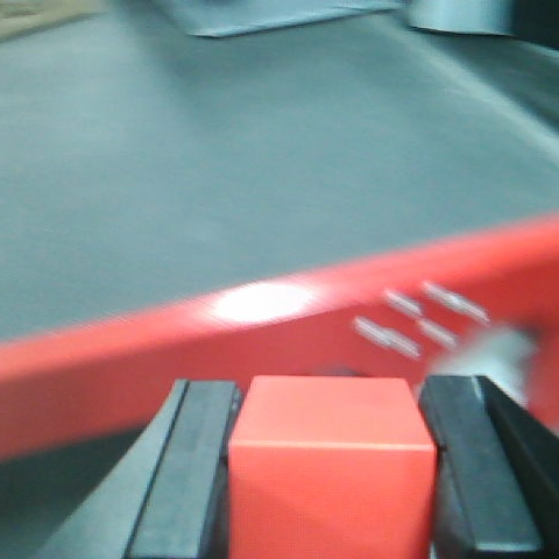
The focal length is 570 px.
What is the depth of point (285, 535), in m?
0.093
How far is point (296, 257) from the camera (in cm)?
55.2
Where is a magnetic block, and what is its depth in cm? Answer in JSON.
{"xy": [332, 454], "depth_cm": 9.0}
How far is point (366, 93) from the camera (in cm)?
83.0
